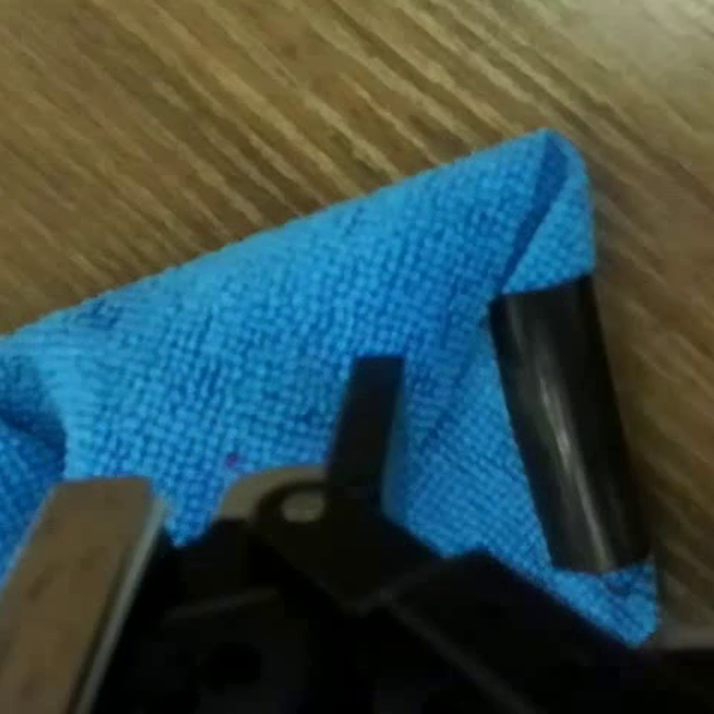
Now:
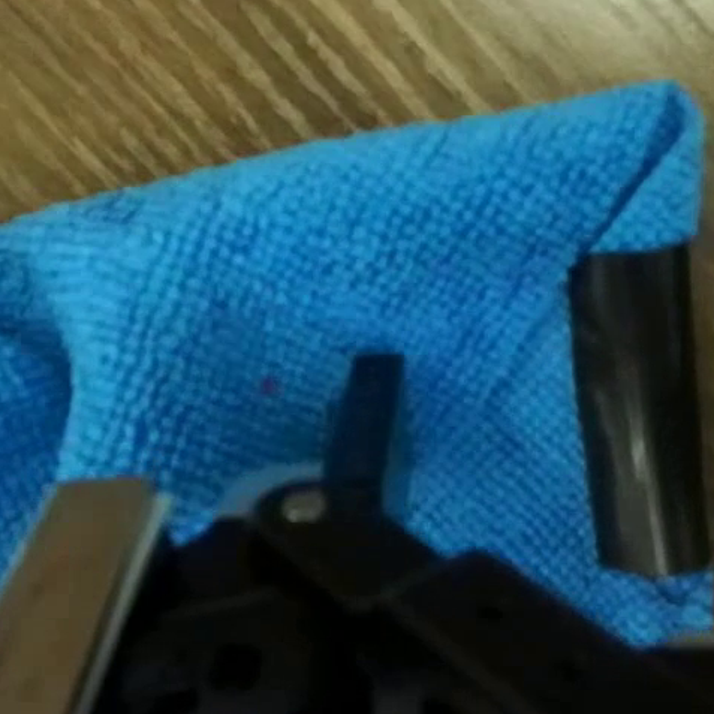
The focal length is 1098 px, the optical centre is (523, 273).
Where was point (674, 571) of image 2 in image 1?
[616, 566]
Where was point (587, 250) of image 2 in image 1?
[500, 289]
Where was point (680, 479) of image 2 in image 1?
[610, 493]
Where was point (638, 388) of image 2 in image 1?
[561, 416]
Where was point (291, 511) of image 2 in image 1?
on the gripper
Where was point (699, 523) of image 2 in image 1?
[636, 522]
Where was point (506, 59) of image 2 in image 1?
[422, 137]
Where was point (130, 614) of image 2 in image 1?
on the gripper
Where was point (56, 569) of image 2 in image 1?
on the gripper
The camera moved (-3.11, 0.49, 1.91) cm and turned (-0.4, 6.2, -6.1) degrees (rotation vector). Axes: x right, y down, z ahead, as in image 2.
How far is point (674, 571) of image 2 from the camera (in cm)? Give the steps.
In image 1: (616, 566)
Lens distortion: small
With the camera's turn undone = (616, 566) rotated by (0.4, -6.2, 6.1) degrees = (466, 559)
Parallax in x = 466 - 674 = -208 px
Pixels from centre = 466 - 523 = -57 px
Depth = (focal length * move right - pixels from centre * move ahead) / parallax = (1098 * (-3.11) - (-57) * 1.91) / (-208) = (-3414.78 - (-108.87)) / (-208) = -3305.91 / (-208) = 15.9 cm
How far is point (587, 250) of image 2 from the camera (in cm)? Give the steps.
In image 1: (500, 289)
Lens distortion: small
With the camera's turn undone = (500, 289) rotated by (0.4, -6.2, 6.1) degrees = (379, 273)
Parallax in x = 379 - 587 = -208 px
Pixels from centre = 379 - 523 = -144 px
Depth = (focal length * move right - pixels from centre * move ahead) / parallax = (1098 * (-3.11) - (-144) * 1.91) / (-208) = (-3414.78 - (-275.04)) / (-208) = -3139.74 / (-208) = 15.1 cm
